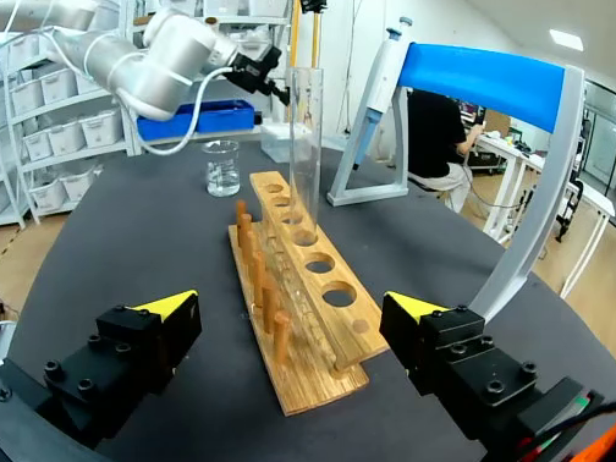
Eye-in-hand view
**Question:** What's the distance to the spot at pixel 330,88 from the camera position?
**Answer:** 226.9 centimetres.

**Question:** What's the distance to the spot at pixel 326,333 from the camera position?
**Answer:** 13.6 centimetres.

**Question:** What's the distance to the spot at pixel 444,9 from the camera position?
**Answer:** 211.1 centimetres.

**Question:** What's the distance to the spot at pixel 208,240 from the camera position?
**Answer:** 32.3 centimetres.

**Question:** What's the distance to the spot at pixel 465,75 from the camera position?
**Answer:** 20.0 centimetres.

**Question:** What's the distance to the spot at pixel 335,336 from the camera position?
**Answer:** 13.1 centimetres.

